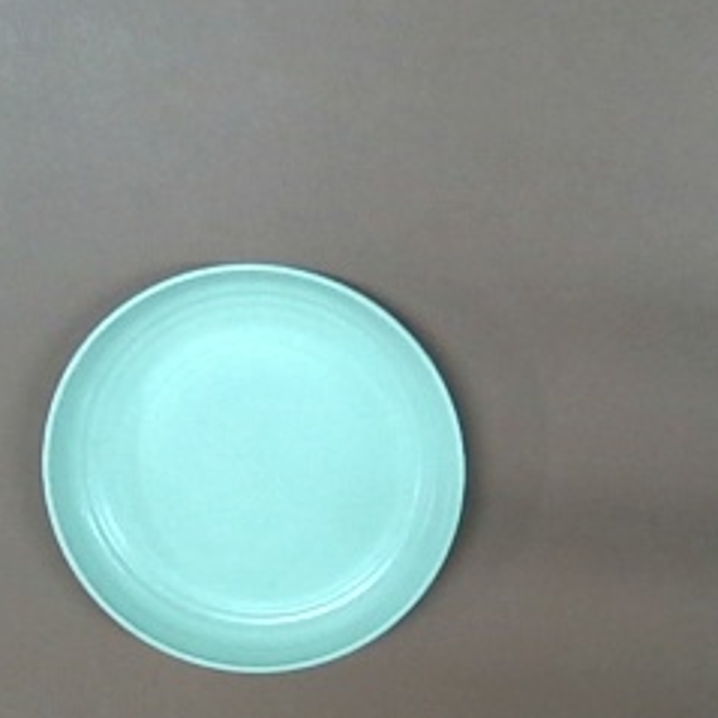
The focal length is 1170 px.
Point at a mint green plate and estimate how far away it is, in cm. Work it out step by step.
Location: (259, 467)
Edges: (43, 468), (467, 468)
Span in the image = 467 − 43 = 424 px
True span ≈ 20.0 cm
Depth = focal length × true span / span in the image = 1170 × 20.0 / 424 = 55.2 cm
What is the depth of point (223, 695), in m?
0.60
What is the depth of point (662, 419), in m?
0.57
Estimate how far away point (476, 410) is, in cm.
57.0
